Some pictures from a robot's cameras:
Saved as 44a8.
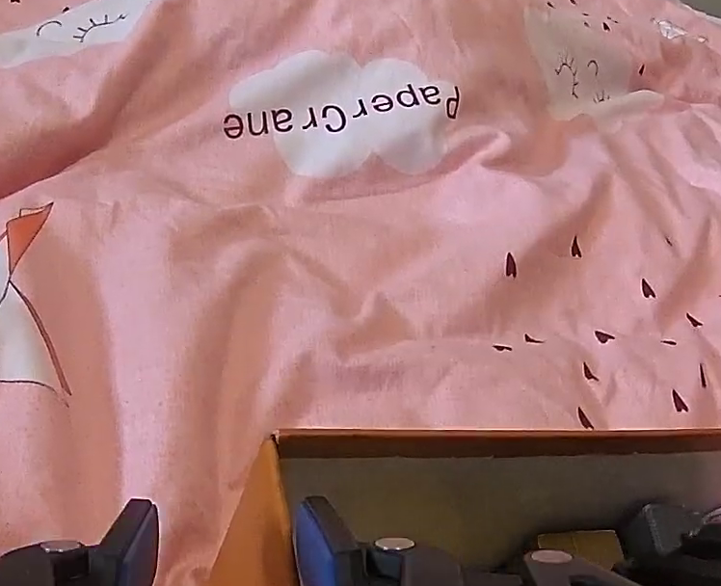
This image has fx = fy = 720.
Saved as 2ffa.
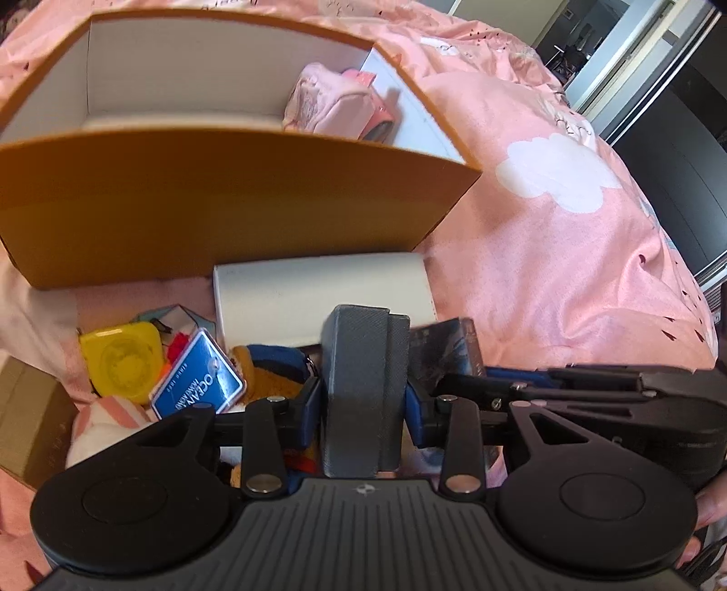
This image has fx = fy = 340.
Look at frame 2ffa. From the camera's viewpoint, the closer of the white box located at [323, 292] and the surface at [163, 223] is the surface at [163, 223].
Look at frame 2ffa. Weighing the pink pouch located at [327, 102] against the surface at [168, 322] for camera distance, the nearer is the surface at [168, 322].
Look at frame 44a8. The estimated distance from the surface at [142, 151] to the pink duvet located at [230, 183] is 6cm.
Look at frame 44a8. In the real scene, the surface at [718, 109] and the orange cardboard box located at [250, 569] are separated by 86cm, point to point.
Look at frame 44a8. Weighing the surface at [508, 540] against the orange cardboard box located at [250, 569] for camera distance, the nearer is the orange cardboard box located at [250, 569].
